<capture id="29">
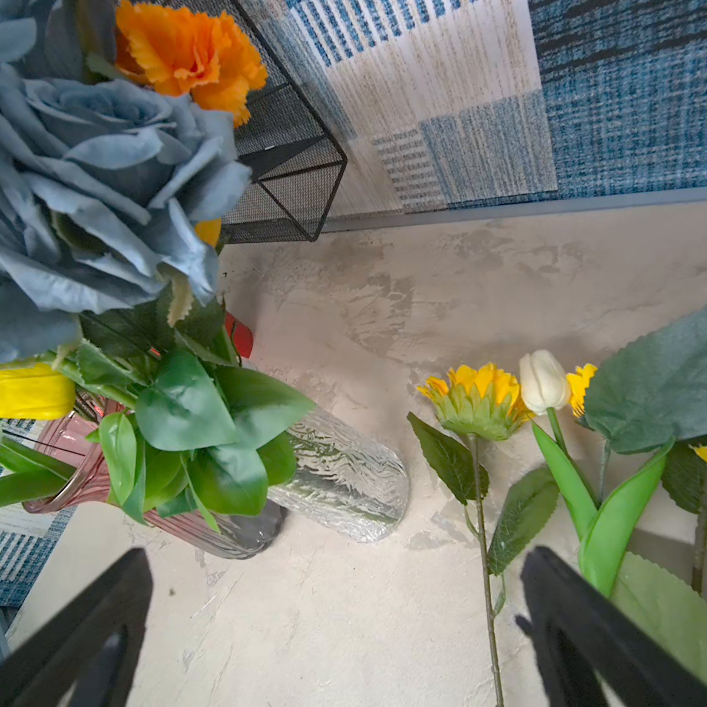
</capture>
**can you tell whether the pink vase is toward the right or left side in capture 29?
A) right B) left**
B

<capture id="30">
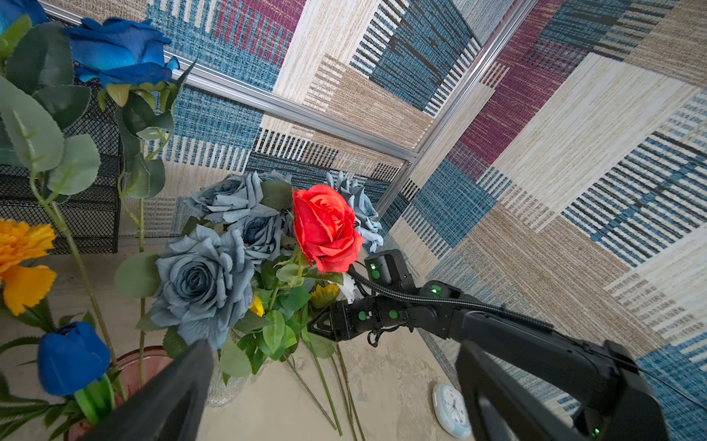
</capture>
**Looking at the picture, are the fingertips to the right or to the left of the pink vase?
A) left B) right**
B

